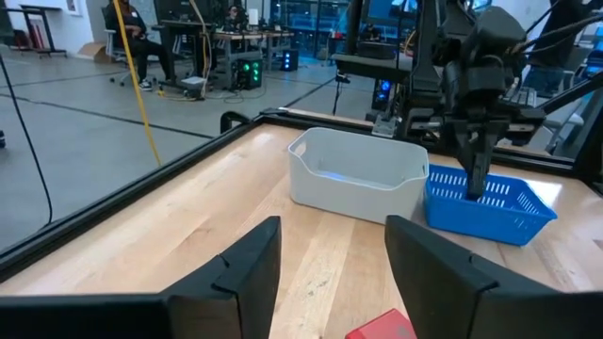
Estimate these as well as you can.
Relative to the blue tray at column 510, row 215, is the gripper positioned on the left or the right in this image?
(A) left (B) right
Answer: A
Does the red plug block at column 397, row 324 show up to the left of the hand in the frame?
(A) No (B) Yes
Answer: A
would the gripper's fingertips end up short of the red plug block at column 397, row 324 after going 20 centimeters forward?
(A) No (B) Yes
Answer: A
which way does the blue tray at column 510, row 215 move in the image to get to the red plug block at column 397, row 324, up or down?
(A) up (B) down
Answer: B
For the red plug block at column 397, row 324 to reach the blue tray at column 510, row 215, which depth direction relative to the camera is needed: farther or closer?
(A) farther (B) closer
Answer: A
